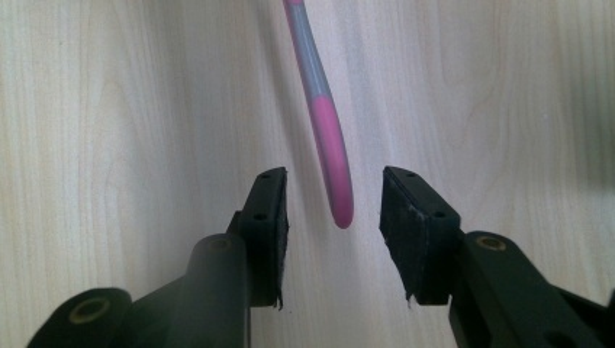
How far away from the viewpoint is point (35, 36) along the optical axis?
0.477 ft

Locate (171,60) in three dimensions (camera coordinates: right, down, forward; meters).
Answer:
(-0.064, -0.054, 0.149)

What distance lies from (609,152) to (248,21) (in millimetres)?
191

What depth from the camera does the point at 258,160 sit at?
0.497ft

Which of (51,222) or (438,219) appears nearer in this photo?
(438,219)

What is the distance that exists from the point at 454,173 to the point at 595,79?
8.5cm

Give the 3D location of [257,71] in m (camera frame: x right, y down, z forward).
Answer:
(-0.024, -0.049, 0.151)

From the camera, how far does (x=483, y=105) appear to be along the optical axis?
0.155m

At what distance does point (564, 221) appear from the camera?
15.7 cm

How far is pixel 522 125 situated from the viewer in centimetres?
15.6

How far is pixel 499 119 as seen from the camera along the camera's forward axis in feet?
0.510

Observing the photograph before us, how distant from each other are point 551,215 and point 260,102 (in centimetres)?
15.6

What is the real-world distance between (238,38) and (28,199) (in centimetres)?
12.4

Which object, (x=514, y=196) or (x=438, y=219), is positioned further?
(x=514, y=196)

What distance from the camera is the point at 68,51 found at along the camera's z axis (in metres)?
0.146

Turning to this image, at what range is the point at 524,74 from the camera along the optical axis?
155 mm

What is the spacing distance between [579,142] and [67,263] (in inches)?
10.12

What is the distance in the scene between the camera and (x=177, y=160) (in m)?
0.150

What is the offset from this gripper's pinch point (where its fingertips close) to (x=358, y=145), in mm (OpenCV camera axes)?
(16, -20, 41)

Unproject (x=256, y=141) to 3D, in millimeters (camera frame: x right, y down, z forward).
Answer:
(-24, -15, 151)

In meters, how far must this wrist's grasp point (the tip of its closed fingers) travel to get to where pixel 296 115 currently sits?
0.054

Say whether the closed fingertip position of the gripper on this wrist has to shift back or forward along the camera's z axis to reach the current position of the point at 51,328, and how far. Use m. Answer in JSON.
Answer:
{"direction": "back", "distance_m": 0.061}

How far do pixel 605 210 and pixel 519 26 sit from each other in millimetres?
102

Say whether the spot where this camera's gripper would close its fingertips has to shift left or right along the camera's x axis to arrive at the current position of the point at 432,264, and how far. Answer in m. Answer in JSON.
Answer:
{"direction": "right", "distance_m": 0.020}

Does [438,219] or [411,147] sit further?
[411,147]
